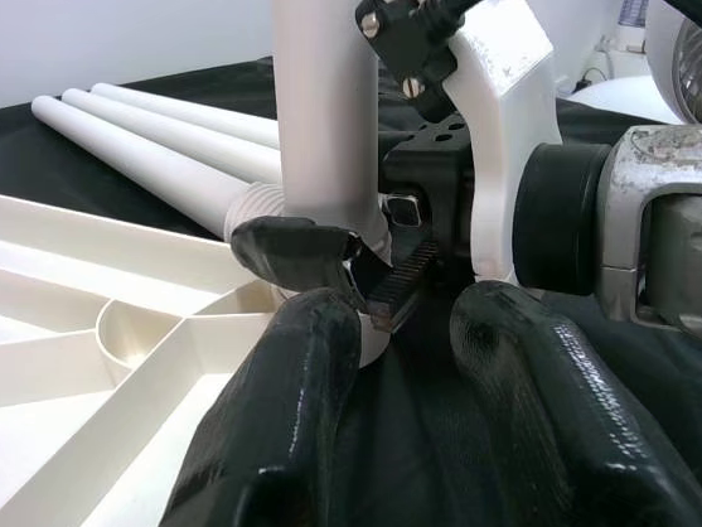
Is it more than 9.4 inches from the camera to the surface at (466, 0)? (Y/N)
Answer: N
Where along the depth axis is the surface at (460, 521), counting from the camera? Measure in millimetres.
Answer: The surface at (460, 521) sits about 156 millimetres away.
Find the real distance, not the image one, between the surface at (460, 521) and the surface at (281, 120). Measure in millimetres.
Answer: Roughly 145 millimetres.
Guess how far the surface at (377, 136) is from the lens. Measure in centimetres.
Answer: Approximately 18.6 centimetres.
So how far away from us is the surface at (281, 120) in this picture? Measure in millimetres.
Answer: The surface at (281, 120) sits about 182 millimetres away.
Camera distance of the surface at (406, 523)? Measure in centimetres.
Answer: Approximately 15.6 centimetres.
